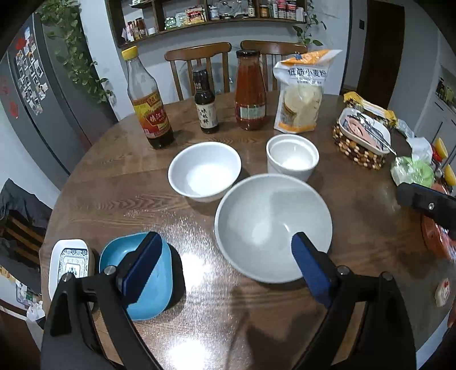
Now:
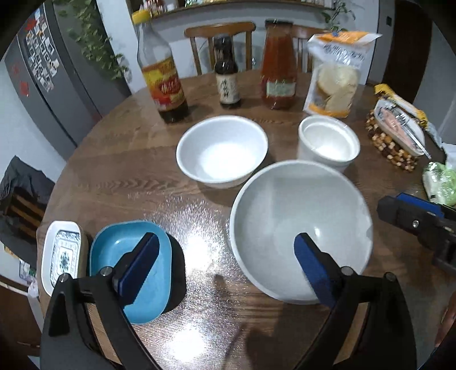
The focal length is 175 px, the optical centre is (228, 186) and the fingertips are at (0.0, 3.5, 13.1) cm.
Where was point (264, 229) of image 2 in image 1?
[244, 231]
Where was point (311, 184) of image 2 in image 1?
[279, 192]
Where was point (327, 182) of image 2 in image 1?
[292, 190]
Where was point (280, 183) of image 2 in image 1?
[252, 193]
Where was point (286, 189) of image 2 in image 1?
[258, 198]
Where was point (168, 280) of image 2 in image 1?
[169, 278]
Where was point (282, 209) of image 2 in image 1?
[256, 214]
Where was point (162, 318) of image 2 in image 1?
[166, 314]
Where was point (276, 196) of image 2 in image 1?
[251, 204]
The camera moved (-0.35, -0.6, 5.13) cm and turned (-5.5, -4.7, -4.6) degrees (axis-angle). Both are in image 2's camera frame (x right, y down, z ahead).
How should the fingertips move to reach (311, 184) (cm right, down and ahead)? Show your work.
Match in image 1: (279, 192)
Lens distortion: too large to triangulate
Estimated depth ≈ 18.3 cm
Right of the camera ≈ 9.4 cm
Down from the camera ≈ -0.2 cm
From the fingertips = (right, down, depth) − fingertips = (9.4, -0.2, 18.3) − (0.0, 3.5, 13.1) = (9.4, -3.7, 5.2) cm
Between the fingers? no
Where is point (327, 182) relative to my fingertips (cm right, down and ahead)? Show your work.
Match in image 1: (292, 190)
Lens distortion: too large to triangulate
Estimated depth ≈ 17.4 cm
Right of the camera ≈ 11.0 cm
Down from the camera ≈ -0.4 cm
From the fingertips = (right, down, depth) − fingertips = (11.0, -0.4, 17.4) − (0.0, 3.5, 13.1) = (11.0, -3.9, 4.3) cm
Between the fingers? no
